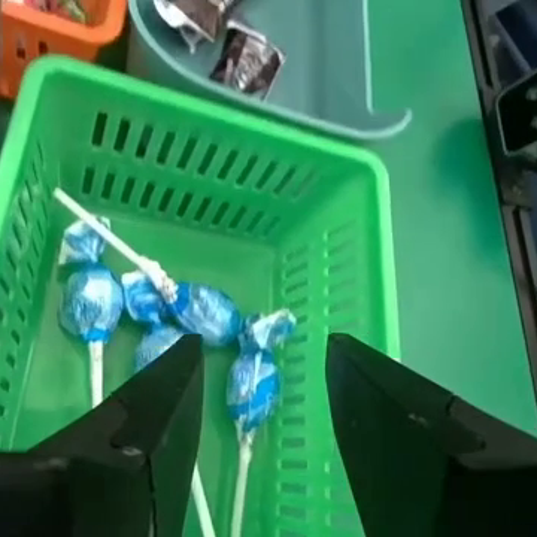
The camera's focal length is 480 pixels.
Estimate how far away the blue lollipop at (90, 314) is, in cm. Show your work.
Physical size ≈ 5.1 cm
Edge pixels: (90, 228), (90, 382)
Size in the image = 382 - 228 = 154 px
Distance from the camera = focal length * physical size / size in the image = 480 * 5.1 / 154 = 15.9 cm
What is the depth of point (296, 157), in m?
0.154
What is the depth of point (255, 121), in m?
0.144
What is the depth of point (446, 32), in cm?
30.0
